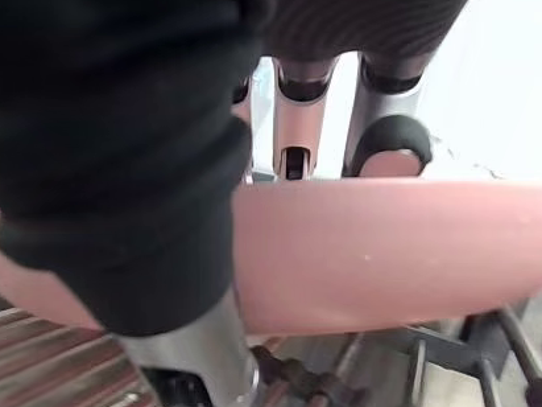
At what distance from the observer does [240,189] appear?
8.2 centimetres

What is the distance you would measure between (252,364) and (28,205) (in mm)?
60

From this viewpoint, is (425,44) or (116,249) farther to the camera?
(425,44)

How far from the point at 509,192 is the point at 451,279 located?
0.02 m

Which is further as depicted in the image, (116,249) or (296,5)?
(296,5)

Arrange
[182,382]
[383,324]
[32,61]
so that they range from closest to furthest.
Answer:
[32,61] → [182,382] → [383,324]

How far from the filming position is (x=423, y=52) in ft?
0.32

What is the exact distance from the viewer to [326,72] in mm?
111

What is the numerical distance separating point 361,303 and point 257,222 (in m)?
0.03

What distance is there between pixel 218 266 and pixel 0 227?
3.1 cm

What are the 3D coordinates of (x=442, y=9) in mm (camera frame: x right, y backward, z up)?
(32, -84, 36)

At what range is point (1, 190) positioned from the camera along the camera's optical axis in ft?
0.14

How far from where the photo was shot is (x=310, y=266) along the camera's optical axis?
0.09 meters

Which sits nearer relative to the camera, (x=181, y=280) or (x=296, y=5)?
(x=181, y=280)

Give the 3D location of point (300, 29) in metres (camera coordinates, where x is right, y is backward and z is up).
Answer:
(0.006, -0.087, 0.035)

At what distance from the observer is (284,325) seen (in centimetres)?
9.1

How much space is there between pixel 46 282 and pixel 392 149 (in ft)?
0.32

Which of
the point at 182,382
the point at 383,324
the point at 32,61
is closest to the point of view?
the point at 32,61

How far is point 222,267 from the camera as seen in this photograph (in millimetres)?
64

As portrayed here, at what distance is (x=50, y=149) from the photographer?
0.136 ft

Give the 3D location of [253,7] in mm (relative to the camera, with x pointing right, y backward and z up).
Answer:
(-2, -53, 24)

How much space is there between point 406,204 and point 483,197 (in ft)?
0.06

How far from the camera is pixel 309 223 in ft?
0.28
